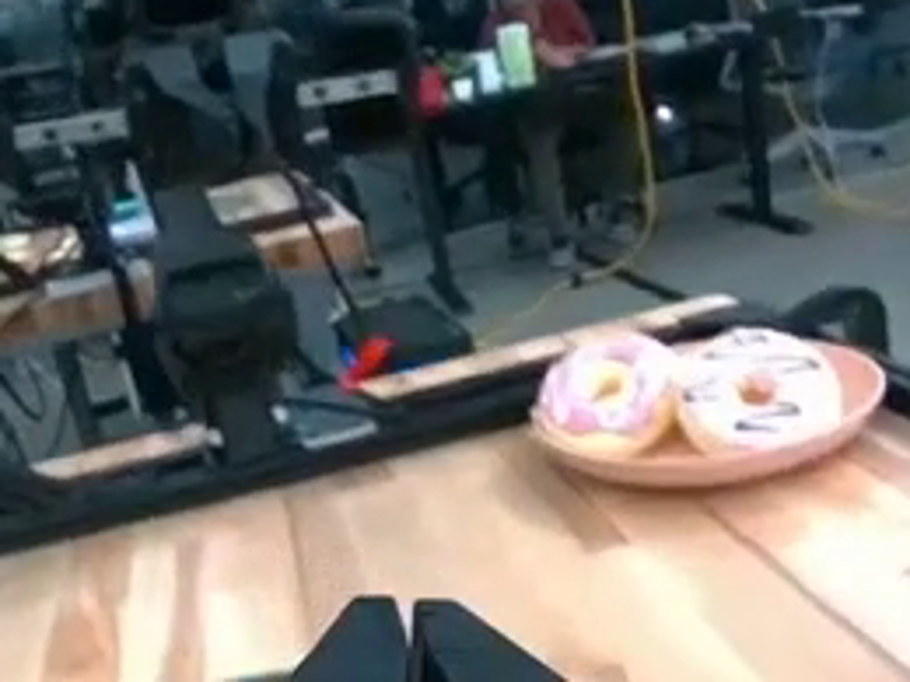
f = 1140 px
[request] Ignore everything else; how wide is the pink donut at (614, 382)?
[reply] Somewhere near 7.7 cm.
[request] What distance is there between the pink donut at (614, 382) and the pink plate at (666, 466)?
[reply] About 8.0 cm apart.
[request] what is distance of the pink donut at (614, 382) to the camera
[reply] About 66.2 cm.
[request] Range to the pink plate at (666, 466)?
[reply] Close to 60.0 cm.
